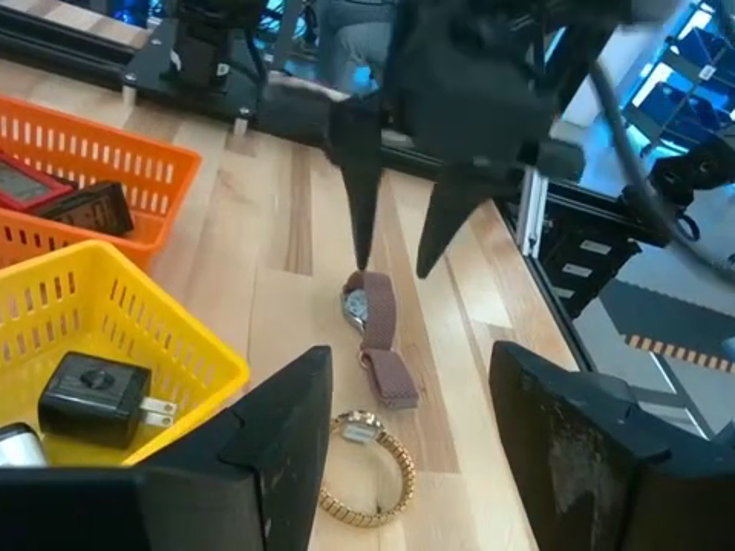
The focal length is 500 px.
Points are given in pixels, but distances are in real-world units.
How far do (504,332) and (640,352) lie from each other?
1.926 metres

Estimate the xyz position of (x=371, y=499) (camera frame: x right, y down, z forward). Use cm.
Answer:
(0.2, 12.0, 26.4)

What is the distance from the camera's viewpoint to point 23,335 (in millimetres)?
242

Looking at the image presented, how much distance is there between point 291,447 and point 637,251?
71.8 cm

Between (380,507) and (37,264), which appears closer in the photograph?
(37,264)

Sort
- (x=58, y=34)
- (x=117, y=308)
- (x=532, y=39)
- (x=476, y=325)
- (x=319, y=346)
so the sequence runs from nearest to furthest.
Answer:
1. (x=319, y=346)
2. (x=532, y=39)
3. (x=117, y=308)
4. (x=476, y=325)
5. (x=58, y=34)

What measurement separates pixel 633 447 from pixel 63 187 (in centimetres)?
34.4

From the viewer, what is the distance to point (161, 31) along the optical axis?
572 mm

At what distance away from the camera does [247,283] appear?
0.354 m

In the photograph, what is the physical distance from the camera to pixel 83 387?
8.62 inches

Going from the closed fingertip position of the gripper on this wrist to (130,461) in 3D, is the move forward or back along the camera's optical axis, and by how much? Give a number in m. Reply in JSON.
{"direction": "forward", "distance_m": 0.070}

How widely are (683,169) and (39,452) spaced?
2.296ft

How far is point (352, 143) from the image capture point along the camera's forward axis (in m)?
0.258

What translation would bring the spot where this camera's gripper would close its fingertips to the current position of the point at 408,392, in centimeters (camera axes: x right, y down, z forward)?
(1.4, 5.2, 19.4)

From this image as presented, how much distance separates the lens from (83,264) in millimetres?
250

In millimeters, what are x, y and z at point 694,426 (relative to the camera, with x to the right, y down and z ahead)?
(1203, 555, 1789)

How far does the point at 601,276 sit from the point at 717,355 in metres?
2.022

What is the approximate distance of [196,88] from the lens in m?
0.499

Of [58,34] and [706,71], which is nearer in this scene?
[58,34]

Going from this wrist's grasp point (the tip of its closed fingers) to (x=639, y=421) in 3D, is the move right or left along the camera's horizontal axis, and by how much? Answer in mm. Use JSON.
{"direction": "right", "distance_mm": 27}

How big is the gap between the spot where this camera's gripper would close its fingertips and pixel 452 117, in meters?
0.141

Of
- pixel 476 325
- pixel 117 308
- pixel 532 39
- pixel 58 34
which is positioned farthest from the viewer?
pixel 58 34

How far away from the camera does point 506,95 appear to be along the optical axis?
20.7 centimetres

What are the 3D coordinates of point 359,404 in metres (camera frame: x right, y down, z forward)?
(-0.005, 0.081, 0.308)

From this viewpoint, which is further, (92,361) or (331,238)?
(331,238)

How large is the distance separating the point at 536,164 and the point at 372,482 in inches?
7.75

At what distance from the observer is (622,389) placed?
1.335 feet
